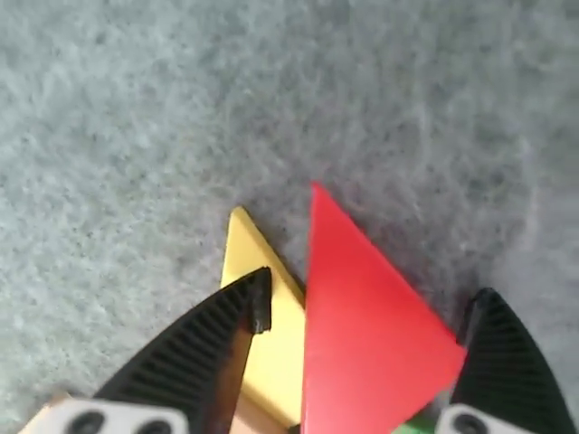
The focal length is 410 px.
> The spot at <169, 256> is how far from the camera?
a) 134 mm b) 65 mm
a
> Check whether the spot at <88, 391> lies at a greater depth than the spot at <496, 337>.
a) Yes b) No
a
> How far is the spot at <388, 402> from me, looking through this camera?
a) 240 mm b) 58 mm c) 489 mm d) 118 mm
d
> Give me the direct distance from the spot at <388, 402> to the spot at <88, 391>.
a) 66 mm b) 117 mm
b
